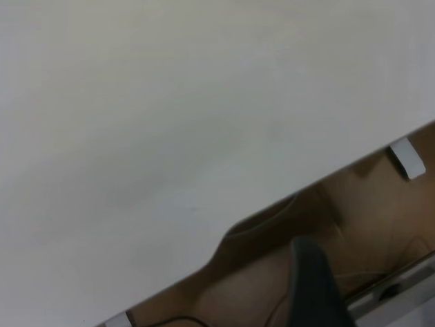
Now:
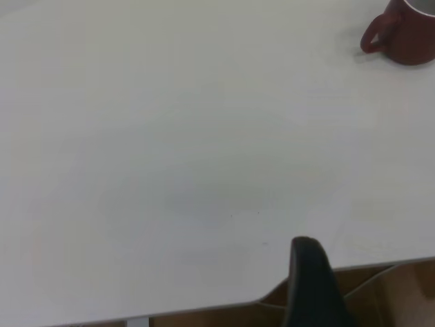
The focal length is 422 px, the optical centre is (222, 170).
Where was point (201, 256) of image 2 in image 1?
[133, 246]
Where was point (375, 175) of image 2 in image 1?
[277, 102]
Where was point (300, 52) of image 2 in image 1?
out of view
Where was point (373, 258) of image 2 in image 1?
[298, 185]
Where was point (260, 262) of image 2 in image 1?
[194, 229]
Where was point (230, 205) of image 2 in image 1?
[145, 183]
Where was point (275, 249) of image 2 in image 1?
[204, 210]
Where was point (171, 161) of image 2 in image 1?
[65, 158]
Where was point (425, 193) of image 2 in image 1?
[327, 104]
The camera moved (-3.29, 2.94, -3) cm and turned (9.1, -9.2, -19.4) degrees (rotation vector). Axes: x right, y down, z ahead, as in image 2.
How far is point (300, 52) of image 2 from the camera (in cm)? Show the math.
In image 1: out of view, so can't triangulate
Estimated depth ≈ 59.5 cm
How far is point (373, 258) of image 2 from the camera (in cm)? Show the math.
In image 1: (298, 185)
Lens distortion: small
Without the rotation = (298, 185) rotated by (-9.1, 9.2, 19.4) degrees = (350, 292)
Shift in y = 292 - 258 = 34 px
Pixels from centre = 292 - 170 = 122 px
Depth = (focal length · move down - pixels from centre · move ahead) / shift = (422 · 2.94 - 122 · (-3)) / 34 = (1240.68 - (-366)) / 34 = 1606.68 / 34 = 47.3 cm
